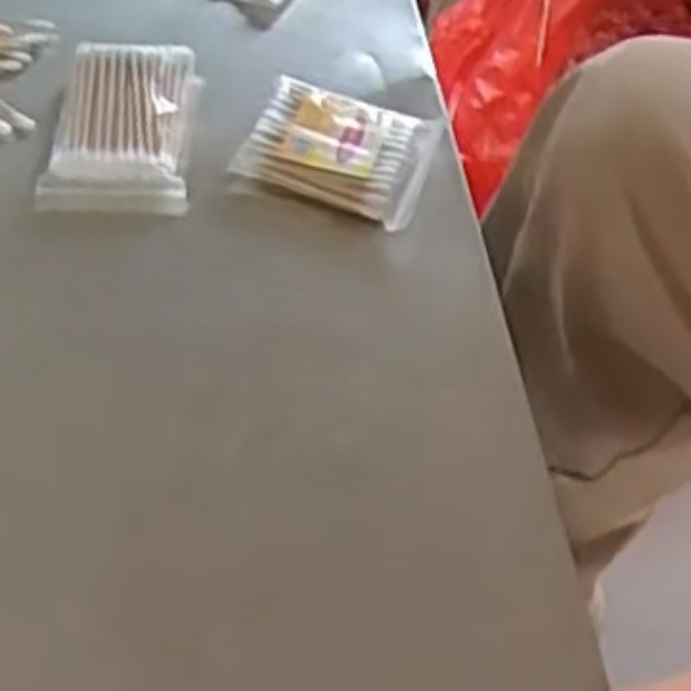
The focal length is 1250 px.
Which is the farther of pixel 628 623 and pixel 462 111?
pixel 462 111

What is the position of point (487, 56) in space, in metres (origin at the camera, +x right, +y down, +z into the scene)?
(0.120, -0.245, 1.047)

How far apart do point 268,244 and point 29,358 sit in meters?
0.115

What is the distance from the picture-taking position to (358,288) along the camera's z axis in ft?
1.829

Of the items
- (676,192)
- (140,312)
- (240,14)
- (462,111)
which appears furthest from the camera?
(462,111)

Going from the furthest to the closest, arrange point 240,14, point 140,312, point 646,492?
point 646,492
point 240,14
point 140,312

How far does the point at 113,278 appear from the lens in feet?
1.816

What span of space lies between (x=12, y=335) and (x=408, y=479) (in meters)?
0.178

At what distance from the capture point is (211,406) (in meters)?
0.519

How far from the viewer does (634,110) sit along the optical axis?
0.509m

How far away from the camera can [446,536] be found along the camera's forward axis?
19.58 inches

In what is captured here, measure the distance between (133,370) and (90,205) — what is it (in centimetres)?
9.4

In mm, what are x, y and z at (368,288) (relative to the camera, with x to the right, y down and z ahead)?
(10, -26, 558)

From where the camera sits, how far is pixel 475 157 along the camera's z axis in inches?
40.50

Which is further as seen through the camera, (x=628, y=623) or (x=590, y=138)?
(x=628, y=623)

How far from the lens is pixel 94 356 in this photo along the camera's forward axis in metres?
0.525

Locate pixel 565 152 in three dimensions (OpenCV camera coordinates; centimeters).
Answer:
(9.7, -8.5, 54.5)

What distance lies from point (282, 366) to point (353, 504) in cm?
6.9

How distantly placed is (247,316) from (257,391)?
4.0 centimetres

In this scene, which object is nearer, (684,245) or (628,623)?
(684,245)

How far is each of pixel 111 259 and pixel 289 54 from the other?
14.2 cm

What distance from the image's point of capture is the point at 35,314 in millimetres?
545

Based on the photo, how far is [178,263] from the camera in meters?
0.561
